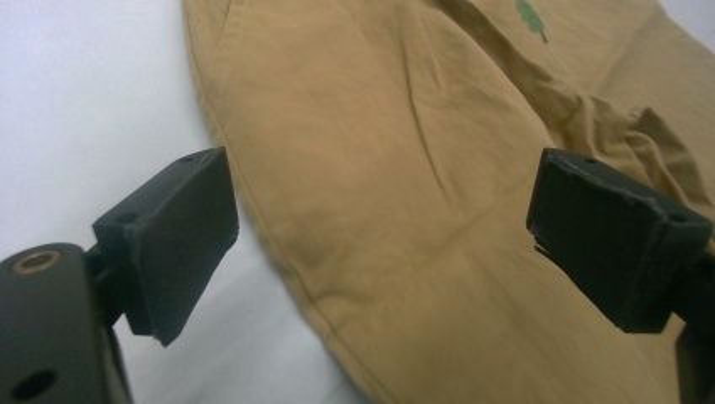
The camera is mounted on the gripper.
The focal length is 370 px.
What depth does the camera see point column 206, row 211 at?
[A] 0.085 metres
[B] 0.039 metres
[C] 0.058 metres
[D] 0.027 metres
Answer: A
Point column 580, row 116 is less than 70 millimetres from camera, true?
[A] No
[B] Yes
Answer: A
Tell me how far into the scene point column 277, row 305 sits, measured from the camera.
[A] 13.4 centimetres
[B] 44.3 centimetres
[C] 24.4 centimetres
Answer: A
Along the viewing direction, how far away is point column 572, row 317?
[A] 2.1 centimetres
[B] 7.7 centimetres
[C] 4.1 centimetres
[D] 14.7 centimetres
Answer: D
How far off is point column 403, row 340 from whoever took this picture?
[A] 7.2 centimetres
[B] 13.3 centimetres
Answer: B
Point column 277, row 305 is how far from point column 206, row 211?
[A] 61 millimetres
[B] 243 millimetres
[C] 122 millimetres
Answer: A
